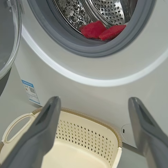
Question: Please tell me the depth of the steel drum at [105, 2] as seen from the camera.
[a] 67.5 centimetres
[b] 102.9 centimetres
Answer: [a] 67.5 centimetres

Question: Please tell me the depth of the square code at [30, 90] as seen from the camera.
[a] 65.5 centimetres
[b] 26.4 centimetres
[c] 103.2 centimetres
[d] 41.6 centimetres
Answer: [a] 65.5 centimetres

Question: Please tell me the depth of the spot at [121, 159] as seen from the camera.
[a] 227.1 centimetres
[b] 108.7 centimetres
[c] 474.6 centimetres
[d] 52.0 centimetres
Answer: [d] 52.0 centimetres

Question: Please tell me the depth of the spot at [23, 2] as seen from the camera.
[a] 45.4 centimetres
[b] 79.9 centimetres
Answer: [a] 45.4 centimetres

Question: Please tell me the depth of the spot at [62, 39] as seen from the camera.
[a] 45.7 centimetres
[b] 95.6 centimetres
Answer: [a] 45.7 centimetres

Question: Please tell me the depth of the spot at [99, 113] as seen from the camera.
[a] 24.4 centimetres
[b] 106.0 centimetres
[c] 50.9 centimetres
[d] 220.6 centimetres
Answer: [c] 50.9 centimetres

